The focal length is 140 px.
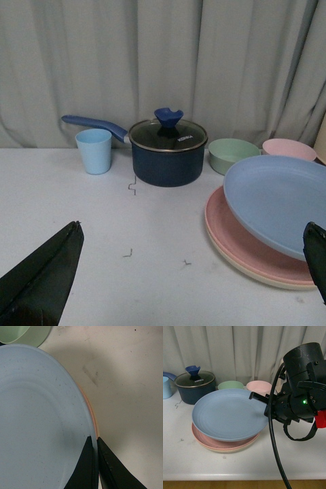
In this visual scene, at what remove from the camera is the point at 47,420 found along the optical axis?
135mm

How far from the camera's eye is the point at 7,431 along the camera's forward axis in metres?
0.152

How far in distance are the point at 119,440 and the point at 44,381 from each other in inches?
4.51

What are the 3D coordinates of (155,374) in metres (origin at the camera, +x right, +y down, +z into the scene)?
(0.089, -0.040, 0.164)

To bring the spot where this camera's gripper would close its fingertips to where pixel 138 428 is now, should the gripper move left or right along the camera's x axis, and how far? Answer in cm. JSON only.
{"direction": "right", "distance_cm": 6.3}

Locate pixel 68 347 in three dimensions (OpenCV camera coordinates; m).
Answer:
(-0.023, -0.103, 0.233)

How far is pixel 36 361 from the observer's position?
13.6cm

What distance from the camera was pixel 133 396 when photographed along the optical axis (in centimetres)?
17.1

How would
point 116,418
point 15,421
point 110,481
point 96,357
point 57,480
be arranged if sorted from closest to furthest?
point 110,481
point 57,480
point 15,421
point 116,418
point 96,357

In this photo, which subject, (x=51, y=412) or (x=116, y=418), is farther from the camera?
(x=116, y=418)

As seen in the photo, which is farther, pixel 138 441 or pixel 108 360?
pixel 108 360

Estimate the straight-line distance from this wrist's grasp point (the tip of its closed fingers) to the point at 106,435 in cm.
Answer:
8.3

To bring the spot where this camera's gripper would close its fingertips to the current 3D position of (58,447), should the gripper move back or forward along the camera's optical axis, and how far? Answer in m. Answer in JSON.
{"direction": "forward", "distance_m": 0.027}

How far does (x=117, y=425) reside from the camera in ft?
0.571

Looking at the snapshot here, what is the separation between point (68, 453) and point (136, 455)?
0.281ft

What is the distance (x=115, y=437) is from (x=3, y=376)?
15.9cm

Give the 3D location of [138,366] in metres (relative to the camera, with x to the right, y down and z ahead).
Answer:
(0.072, -0.052, 0.175)

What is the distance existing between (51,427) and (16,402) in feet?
0.188

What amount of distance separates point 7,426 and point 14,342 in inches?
6.27

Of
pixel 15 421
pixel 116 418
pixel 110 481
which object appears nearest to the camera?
pixel 110 481

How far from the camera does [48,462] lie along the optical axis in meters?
0.128

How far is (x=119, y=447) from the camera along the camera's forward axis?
0.168m

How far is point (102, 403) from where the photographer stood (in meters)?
0.188

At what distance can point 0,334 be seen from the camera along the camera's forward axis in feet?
0.874

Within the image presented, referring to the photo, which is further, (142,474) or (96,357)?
(96,357)

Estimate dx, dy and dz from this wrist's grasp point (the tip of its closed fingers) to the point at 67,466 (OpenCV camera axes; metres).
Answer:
(-0.017, 0.030, 0.021)

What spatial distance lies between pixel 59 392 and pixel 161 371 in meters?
0.124
